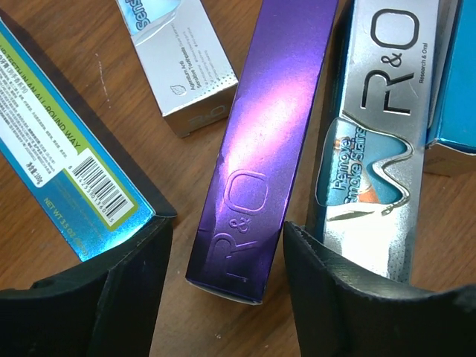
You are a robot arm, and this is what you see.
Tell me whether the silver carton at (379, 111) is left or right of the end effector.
right

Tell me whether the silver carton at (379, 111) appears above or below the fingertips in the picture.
above

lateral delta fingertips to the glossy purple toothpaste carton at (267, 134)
right 21 mm

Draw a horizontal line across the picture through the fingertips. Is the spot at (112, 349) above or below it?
below

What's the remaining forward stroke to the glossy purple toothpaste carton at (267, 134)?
33 mm

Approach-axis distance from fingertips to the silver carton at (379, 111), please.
49 mm

